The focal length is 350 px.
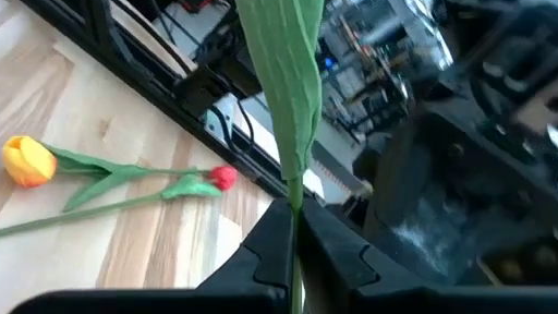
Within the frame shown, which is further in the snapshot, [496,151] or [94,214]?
[94,214]

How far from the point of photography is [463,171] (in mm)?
125

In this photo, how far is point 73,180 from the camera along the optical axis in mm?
313

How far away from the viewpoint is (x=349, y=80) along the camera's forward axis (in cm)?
525.8

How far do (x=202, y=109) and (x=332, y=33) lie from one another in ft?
17.519

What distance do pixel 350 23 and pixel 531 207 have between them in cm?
564.7

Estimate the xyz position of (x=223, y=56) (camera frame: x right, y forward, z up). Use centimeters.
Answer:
(-6.8, 43.0, 12.4)

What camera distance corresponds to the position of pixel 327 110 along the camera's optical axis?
5.314 m

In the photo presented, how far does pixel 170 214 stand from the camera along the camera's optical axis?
15.53 inches

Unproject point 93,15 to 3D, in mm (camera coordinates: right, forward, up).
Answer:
(-214, 393, 163)

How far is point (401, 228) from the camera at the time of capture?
118mm

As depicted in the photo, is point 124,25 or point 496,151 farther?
point 124,25

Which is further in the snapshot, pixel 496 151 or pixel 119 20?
pixel 119 20

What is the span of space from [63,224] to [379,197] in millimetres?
273

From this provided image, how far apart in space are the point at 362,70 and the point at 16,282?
529.3cm

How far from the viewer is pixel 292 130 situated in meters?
0.095

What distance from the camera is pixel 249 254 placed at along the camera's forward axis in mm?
69

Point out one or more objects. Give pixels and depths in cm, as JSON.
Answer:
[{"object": "green stem", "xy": [296, 193], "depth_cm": 10.0}]
